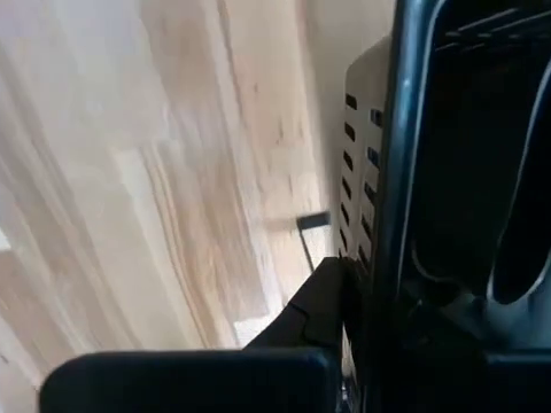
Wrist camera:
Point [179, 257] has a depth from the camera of 30.0 centimeters.
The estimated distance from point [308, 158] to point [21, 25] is 18.7 centimeters.
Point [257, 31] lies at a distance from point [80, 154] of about 14.0 centimeters.
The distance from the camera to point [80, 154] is 25.7 centimeters.
